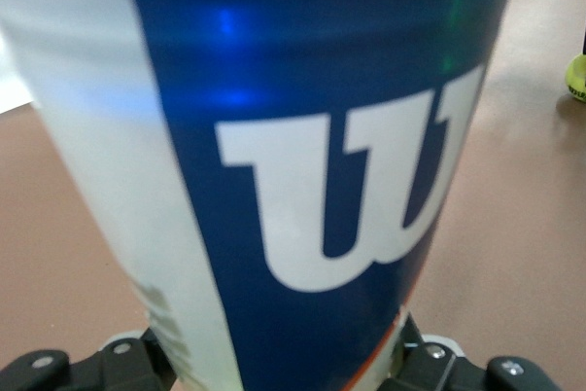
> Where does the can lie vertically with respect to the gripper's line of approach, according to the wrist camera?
0.083 metres up
